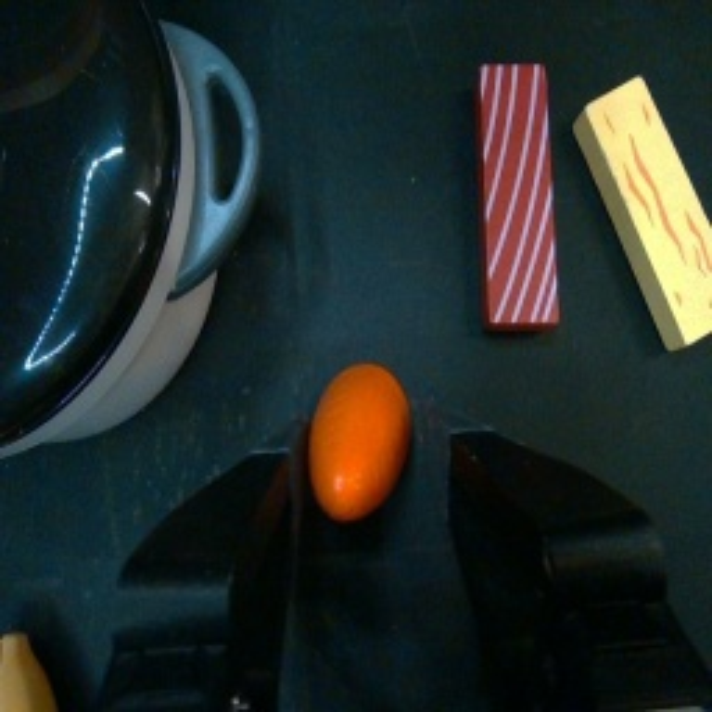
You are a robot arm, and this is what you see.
<question>Which one is closer up, point 585,454 or point 157,629?</question>
<answer>Point 157,629.</answer>
<question>Distance, point 635,260 to point 646,137? Report lengths in centimeters. No need to be exact. Say it as you would aloud.</question>
<answer>Three centimetres.</answer>
<question>I'd like the distance from the camera to point 515,232. Report lengths in centimeters. No need to be exact. Say it as you would aloud.</question>
<answer>Fifteen centimetres.</answer>
<question>Could you estimate how far point 649,118 is from the camera? Report lengths in centimeters. No need to be exact. Say it as you would aloud.</question>
<answer>Sixteen centimetres.</answer>
<question>What distance is point 646,137 from the camera at? Report lengths in centimeters. No need to be exact. Say it as you would aloud.</question>
<answer>Sixteen centimetres.</answer>
